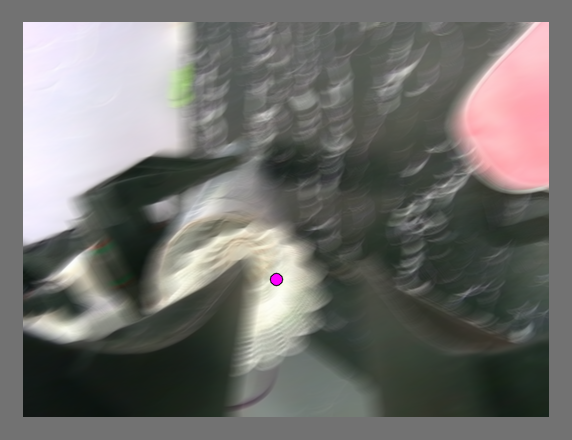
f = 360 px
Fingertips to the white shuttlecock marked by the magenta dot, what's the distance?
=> 30 millimetres
